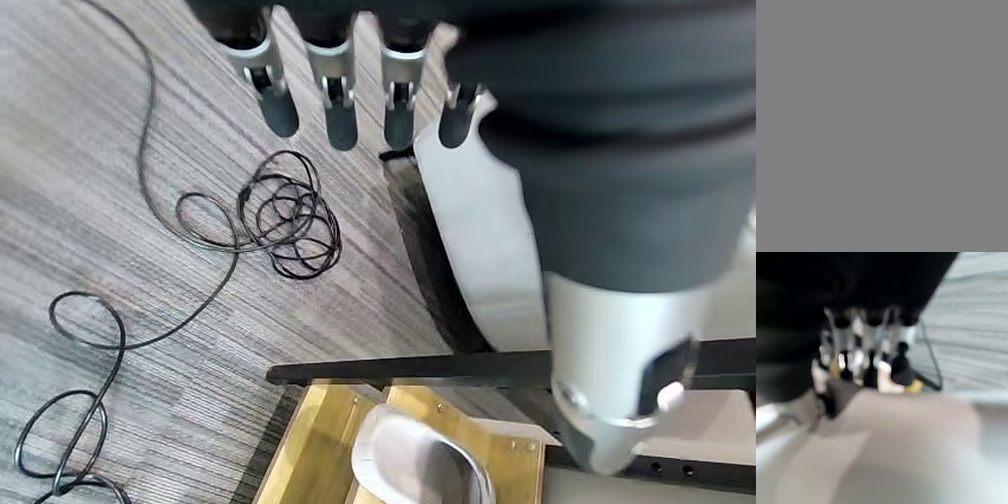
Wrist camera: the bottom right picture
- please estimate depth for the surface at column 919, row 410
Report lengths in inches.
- 3.8 inches
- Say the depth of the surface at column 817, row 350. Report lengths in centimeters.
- 7.5 centimeters
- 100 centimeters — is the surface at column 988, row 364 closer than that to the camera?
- Yes
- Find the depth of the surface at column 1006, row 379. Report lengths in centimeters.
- 73.4 centimeters
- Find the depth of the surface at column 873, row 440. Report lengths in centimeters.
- 8.7 centimeters
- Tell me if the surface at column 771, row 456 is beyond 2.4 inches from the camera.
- Yes
